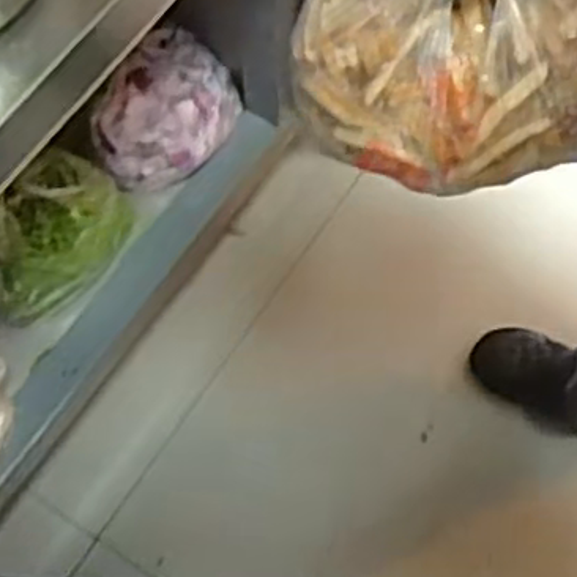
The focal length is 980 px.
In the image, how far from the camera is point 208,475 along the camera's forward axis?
1.226 metres

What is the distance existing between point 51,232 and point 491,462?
615 mm

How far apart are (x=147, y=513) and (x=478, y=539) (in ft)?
1.344

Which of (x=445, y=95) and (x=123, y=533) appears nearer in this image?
(x=445, y=95)

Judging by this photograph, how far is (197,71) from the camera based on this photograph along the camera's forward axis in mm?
1109

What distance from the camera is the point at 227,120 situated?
1140mm

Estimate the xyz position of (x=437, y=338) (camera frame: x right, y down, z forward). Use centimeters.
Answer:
(20.3, 6.7, 132.0)

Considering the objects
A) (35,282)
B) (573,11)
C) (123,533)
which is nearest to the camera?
(573,11)

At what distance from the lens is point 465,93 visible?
447 millimetres

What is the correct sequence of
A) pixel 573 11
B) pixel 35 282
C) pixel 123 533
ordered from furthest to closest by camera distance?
1. pixel 123 533
2. pixel 35 282
3. pixel 573 11

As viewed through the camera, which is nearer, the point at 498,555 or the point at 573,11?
the point at 573,11

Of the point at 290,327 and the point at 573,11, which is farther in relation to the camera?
the point at 290,327

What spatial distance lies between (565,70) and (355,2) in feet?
0.342

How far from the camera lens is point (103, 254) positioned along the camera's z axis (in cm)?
107.7

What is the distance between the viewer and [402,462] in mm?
1253

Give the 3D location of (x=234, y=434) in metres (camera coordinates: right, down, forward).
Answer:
(-0.067, 0.183, 1.244)

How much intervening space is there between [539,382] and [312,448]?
30.6 cm

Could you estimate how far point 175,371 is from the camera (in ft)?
4.093

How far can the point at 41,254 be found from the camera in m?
1.032

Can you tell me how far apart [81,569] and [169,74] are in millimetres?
598

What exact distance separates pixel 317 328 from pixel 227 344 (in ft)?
0.401

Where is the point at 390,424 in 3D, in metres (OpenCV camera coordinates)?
(0.132, 0.177, 1.265)

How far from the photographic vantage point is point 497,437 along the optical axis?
1.254m
